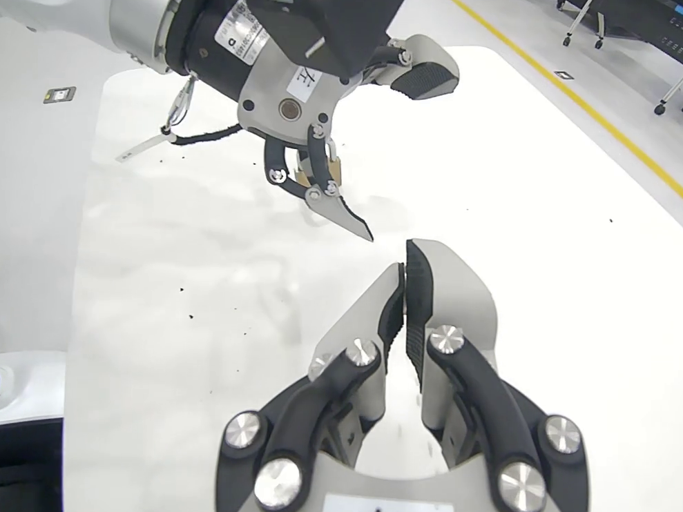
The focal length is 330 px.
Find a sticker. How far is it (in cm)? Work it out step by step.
Pixel: (238, 27)
Opposite edges: (225, 16), (264, 44)
Span in the image = sqrt((264 - 225)^2 + (44 - 16)^2) = 48 px
Real span ≈ 2.3 cm
Depth = focal length * real span / span in the image = 330 * 2.3 / 48 = 15.8 cm
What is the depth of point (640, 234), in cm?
35.2
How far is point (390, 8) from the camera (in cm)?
11.5
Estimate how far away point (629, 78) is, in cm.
258.2
